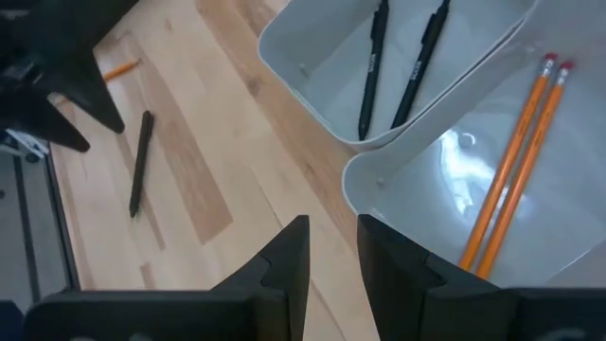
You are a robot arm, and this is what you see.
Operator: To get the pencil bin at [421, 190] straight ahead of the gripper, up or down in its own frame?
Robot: Go down.
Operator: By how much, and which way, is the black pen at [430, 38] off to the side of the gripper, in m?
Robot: Best guess: 0.100 m to the right.
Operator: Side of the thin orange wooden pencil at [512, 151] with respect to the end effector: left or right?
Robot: I'm going with right.
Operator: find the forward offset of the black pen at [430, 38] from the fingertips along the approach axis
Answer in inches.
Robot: 7.7 in.
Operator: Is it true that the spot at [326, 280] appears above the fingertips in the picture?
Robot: No.
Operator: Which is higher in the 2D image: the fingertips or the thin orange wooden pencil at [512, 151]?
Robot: In the 2D image, the thin orange wooden pencil at [512, 151] appears higher than the fingertips.
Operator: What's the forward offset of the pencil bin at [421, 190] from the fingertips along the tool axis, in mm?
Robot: Approximately 132 mm.
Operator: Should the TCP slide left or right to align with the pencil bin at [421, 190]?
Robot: For the pencil bin at [421, 190], it's right.
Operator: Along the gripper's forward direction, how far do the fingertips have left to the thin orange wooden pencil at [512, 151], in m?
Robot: 0.119 m forward.
